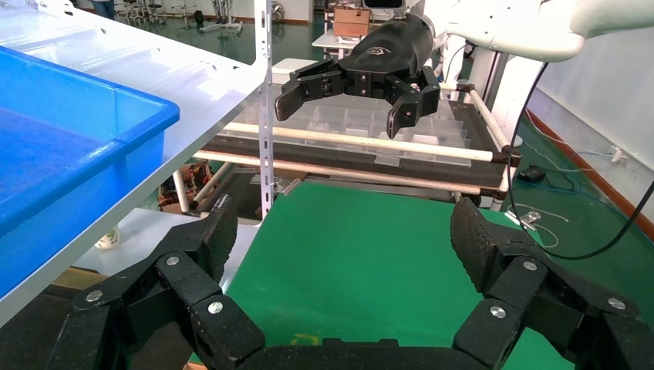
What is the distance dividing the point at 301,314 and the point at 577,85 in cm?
345.9

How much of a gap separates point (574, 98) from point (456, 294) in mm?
3219

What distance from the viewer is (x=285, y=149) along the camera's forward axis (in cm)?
104.0

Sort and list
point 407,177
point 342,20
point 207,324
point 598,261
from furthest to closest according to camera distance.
point 342,20
point 598,261
point 407,177
point 207,324

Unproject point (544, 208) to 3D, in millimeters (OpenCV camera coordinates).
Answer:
(1498, 134, 2300)

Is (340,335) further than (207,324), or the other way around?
(340,335)

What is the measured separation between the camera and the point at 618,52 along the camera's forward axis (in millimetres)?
2507

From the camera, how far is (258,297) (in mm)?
558

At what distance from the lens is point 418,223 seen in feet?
2.408

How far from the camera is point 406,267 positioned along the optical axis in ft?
2.063

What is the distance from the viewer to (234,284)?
577 millimetres

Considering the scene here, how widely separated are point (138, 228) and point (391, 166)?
70.5cm

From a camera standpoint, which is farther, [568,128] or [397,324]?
[568,128]

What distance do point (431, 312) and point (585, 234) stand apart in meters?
2.117

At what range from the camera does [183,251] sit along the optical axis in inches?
4.33

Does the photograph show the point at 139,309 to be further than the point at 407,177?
No

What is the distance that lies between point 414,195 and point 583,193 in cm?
217.6

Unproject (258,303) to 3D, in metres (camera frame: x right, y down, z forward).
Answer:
(-0.113, 0.187, 0.547)

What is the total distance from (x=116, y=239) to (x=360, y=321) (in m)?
0.614

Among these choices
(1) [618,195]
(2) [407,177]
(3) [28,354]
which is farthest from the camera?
(1) [618,195]

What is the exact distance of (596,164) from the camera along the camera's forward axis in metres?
2.602

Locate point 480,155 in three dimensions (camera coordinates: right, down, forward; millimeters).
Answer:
(421, -94, 925)

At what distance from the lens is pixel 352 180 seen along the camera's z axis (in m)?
1.036
